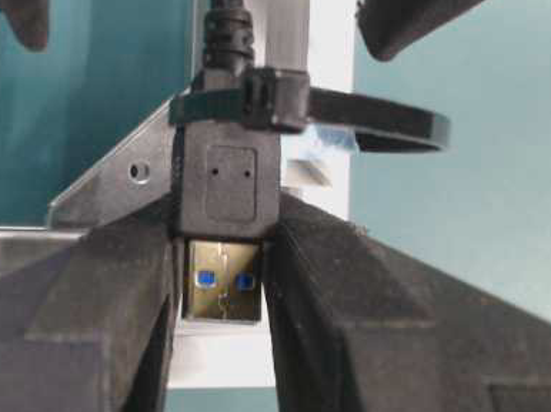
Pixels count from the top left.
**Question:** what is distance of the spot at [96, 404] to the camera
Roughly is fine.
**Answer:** 77 mm

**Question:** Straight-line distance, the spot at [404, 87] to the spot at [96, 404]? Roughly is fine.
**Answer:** 159 mm

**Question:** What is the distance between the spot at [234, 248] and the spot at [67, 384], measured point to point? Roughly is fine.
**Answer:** 53 mm

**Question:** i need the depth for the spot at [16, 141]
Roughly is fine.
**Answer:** 193 mm

